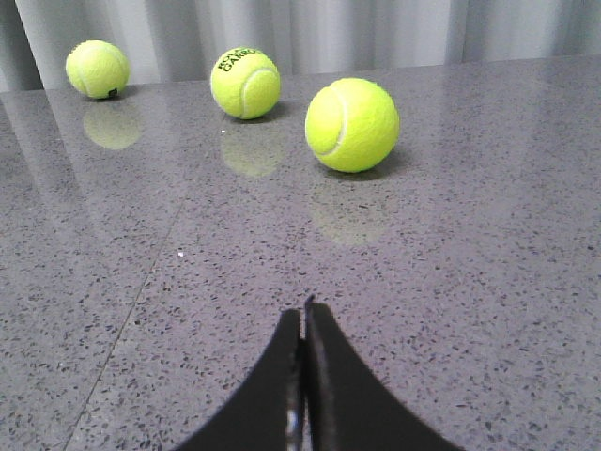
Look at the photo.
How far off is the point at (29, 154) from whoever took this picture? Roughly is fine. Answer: About 418 mm.
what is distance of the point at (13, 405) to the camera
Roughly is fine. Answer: About 185 mm.
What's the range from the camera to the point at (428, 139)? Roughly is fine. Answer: About 390 mm.
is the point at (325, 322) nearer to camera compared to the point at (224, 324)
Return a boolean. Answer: True
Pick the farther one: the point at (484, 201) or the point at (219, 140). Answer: The point at (219, 140).
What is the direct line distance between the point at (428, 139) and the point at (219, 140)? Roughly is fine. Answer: About 184 mm.
